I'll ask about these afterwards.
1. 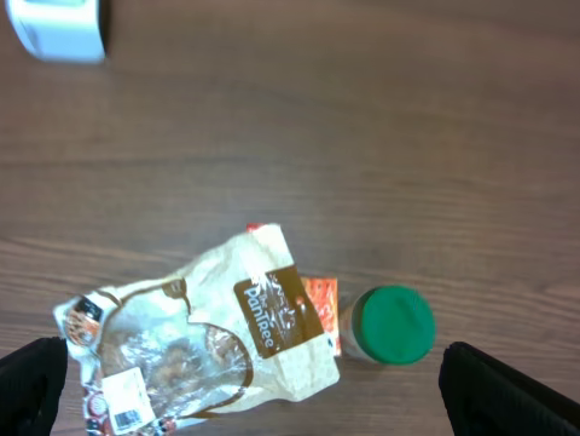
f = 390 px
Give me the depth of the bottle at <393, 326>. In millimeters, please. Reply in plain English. 337 mm.
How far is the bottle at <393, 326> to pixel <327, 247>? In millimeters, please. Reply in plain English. Somewhere around 120 mm.
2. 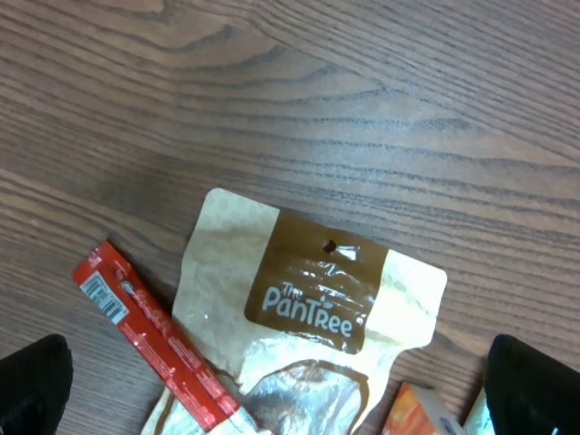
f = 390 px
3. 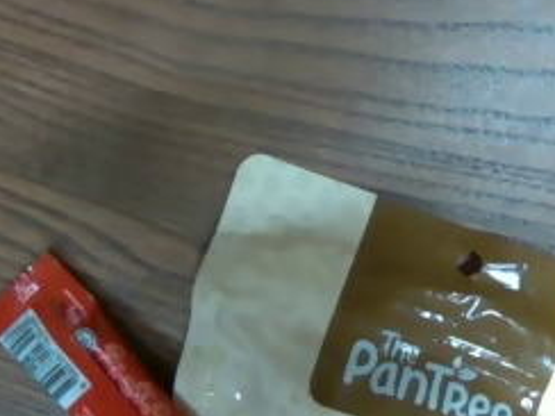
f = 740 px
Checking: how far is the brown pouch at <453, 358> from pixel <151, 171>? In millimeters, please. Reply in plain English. Estimated: 110 mm.
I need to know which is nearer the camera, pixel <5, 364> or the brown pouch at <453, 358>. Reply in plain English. Pretty sure it's the brown pouch at <453, 358>.
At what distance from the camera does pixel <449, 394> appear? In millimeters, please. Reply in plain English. Maybe 215 mm.
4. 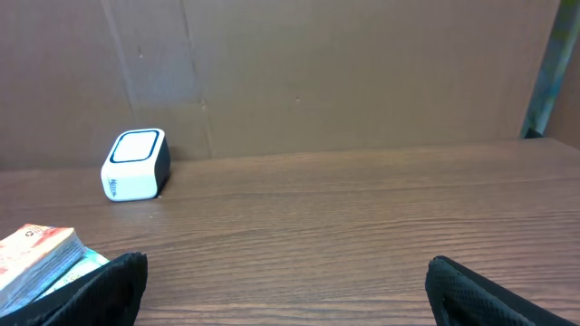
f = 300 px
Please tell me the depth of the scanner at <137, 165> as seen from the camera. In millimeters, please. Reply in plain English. The scanner at <137, 165> sits about 485 mm away.
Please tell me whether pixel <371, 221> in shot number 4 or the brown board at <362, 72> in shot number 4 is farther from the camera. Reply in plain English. I think the brown board at <362, 72> in shot number 4.
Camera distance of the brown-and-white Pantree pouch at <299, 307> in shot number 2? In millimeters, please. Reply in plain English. Approximately 220 mm.
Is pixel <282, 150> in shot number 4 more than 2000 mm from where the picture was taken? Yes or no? no
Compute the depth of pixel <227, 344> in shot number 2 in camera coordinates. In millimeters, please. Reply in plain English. Roughly 223 mm.
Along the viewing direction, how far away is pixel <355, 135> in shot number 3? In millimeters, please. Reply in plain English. 230 mm or so.
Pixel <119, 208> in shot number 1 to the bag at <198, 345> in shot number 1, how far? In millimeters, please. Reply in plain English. Around 168 mm, point to point.
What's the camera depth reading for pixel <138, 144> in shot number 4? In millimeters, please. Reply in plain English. Close to 520 mm.
